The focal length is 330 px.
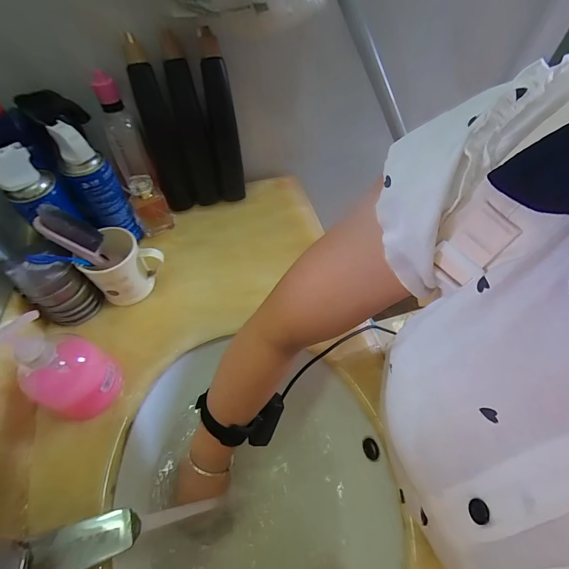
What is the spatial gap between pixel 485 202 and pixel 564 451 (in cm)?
13.0

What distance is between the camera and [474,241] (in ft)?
0.64

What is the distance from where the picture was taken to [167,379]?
50.6 cm

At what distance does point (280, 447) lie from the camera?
491 mm

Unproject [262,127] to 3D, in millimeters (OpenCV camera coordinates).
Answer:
(-39, -274, 567)

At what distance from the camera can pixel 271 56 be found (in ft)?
1.51

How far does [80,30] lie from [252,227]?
0.34m

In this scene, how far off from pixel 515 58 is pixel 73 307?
89.5 cm

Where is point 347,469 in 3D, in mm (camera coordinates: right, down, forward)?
(94, 274, 484)

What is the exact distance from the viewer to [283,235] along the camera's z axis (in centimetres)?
59.6

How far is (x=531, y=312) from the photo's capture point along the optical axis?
0.16 m

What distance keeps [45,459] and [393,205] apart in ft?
1.54

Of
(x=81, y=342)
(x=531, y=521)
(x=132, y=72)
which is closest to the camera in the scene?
(x=531, y=521)

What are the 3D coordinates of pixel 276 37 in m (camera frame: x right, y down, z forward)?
(-0.011, -0.328, 0.432)

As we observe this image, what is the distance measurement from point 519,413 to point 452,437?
0.04 metres

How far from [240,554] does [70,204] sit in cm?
52.8

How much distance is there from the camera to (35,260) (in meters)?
0.38

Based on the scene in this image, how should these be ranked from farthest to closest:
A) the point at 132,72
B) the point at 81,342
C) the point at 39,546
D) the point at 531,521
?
the point at 132,72 → the point at 81,342 → the point at 39,546 → the point at 531,521

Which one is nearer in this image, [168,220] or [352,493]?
[352,493]

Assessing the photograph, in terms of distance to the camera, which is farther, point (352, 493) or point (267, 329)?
point (352, 493)

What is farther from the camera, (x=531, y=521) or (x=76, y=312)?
(x=76, y=312)

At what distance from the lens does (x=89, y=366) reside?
398 millimetres

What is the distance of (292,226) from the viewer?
1.995 feet
